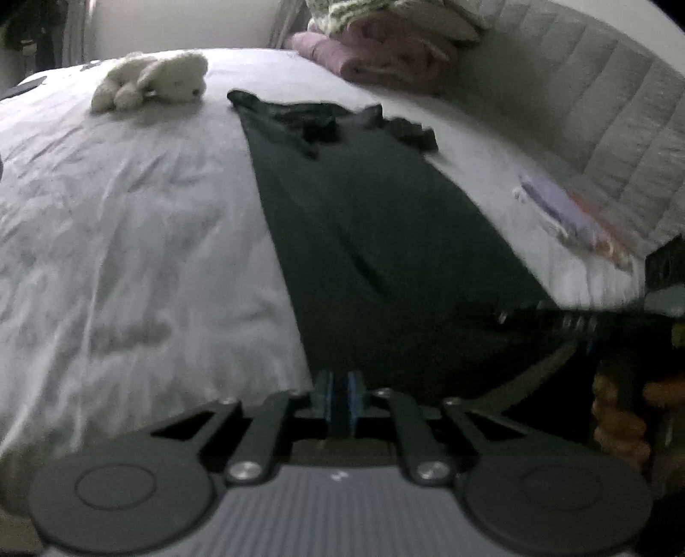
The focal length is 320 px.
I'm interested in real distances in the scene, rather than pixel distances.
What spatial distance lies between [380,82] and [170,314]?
1136mm

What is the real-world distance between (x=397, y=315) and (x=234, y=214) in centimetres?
19.3

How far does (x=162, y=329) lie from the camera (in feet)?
0.68

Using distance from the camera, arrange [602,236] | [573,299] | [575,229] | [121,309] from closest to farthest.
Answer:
[121,309]
[573,299]
[575,229]
[602,236]

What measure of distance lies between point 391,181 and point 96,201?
391 millimetres

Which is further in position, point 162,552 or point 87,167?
point 87,167

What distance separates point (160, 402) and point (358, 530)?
0.582 feet

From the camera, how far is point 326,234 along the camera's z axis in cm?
31.7

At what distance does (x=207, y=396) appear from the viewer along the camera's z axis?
0.615ft

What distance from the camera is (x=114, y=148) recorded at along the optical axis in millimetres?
356

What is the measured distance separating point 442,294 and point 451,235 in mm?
115

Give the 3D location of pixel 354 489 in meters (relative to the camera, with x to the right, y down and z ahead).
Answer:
(0.003, 0.035, 0.054)

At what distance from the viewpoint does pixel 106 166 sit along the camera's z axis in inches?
12.72

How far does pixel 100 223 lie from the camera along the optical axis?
0.26m

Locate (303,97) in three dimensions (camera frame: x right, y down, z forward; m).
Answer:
(-0.087, -0.504, 0.665)

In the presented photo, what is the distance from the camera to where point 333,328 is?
24.7 cm

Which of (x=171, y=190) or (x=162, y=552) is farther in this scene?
(x=171, y=190)

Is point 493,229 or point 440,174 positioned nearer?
point 493,229

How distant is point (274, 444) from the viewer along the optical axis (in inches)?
2.73

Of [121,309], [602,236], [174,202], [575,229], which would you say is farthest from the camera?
[602,236]

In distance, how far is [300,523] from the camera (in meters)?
0.04

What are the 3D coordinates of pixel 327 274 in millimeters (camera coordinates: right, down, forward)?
(-11, -25, 282)

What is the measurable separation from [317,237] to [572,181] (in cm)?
85.9
